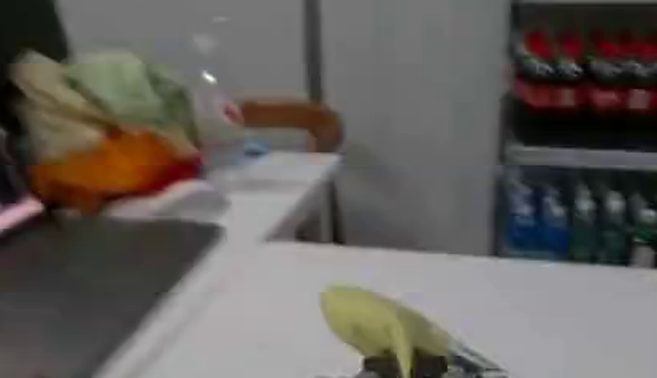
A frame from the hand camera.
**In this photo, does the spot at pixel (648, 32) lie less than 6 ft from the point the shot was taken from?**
yes

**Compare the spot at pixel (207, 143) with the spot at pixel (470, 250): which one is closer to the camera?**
the spot at pixel (207, 143)

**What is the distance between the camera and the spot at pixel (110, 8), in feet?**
around 6.8 ft

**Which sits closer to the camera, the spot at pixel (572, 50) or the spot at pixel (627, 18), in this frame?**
the spot at pixel (572, 50)

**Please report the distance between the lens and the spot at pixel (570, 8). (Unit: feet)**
around 4.6 ft

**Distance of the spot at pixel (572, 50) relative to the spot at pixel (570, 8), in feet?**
around 0.9 ft

